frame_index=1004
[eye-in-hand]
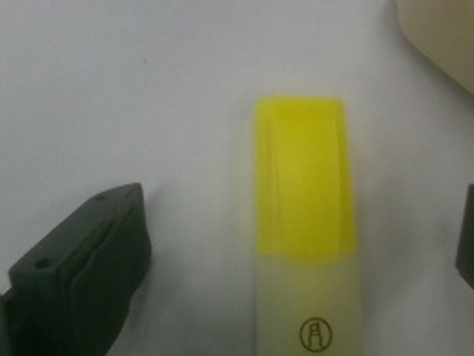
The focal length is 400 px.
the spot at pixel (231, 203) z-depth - 11 cm
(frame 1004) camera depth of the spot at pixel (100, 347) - 7 cm
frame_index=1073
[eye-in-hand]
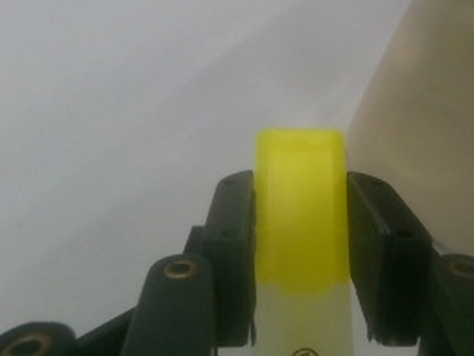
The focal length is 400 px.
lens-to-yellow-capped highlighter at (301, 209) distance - 9 cm
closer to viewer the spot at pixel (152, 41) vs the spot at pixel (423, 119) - the spot at pixel (423, 119)
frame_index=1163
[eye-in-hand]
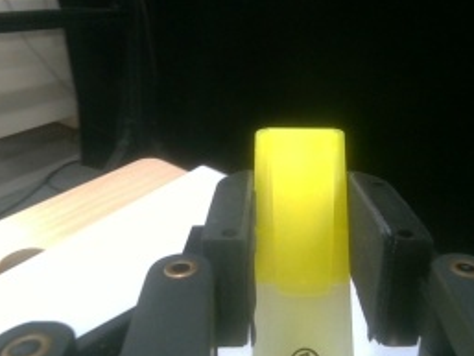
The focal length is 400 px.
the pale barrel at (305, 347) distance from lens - 8 cm
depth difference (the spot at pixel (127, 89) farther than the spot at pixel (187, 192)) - 89 cm
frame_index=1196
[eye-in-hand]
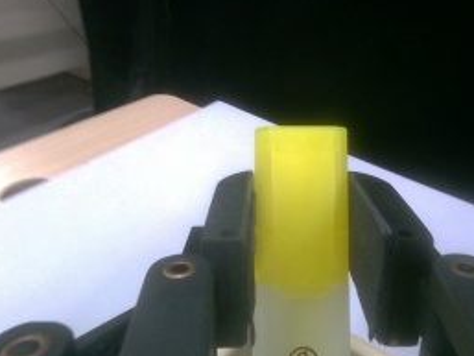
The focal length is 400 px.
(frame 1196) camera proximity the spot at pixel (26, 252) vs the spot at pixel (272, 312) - the spot at pixel (272, 312)
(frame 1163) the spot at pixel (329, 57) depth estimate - 80 cm
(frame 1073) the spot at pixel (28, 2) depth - 22 cm
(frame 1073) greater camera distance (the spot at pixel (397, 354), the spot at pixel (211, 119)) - the spot at pixel (211, 119)
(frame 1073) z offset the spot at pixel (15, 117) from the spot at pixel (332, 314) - 10 cm
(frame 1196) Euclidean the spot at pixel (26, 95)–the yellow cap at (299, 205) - 202 cm
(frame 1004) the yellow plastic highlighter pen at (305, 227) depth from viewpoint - 9 cm
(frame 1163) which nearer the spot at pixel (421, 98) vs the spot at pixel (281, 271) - the spot at pixel (281, 271)
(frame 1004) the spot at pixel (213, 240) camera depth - 11 cm
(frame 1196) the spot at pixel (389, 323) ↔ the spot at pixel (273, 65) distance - 93 cm
